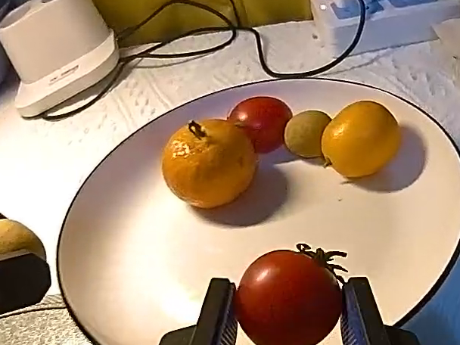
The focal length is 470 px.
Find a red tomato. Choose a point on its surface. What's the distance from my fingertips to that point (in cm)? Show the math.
Where the fingertips would meet: at (292, 297), depth ≈ 12.9 cm
Red tomato: at (262, 116), depth ≈ 23.6 cm
Forward = object depth - fingertip depth = 23.6 - 12.9 = 10.7 cm
Right of the fingertips ≈ -1.5 cm
Down from the fingertips ≈ -6.3 cm
Straight-line distance = √(forward² + right² + down²) = √(10.7² + (-1.5)² + (-6.3)²) = 12.5 cm
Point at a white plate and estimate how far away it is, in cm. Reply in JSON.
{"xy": [140, 256], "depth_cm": 20.7}
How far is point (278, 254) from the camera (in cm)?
11.9
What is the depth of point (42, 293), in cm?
13.3
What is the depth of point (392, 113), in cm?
22.6
